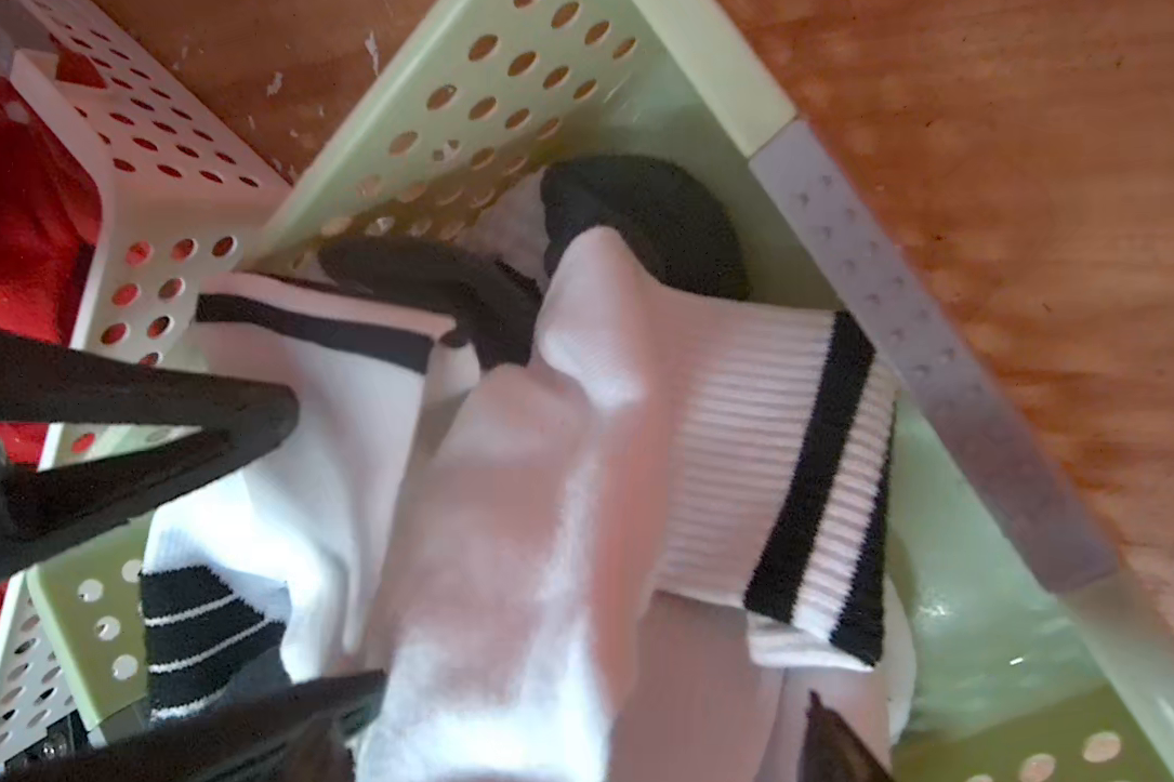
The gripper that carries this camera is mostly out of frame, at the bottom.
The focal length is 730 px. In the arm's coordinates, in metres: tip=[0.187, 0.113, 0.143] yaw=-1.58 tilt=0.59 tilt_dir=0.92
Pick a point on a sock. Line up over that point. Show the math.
Sock: at (285, 525)
Going straight down, the gripper lands at: (714, 581)
Gap right in the picture ≈ -0.096 m
Gap up in the picture ≈ 0.001 m
Picture right, in the arm's axes = (cos(yaw), sin(yaw)) = (cos(-1.58), sin(-1.58)) = (-0.009, -1.000)
Picture up, in the arm's axes = (-sin(yaw), cos(yaw)) = (1.000, -0.009)
Move = gap right * picture right + gap up * picture up = -0.096 * (-0.009, -1.000) + 0.001 * (1.000, -0.009) = (0.002, 0.096) m
Target = tip + move = (0.187, 0.113) + (0.002, 0.096) = (0.189, 0.209) m
Length of the move = sqrt(0.002^2 + 0.096^2) = 0.096 m
Lined up already (within 0.02 m)? 0.096 >= 0.02, so no
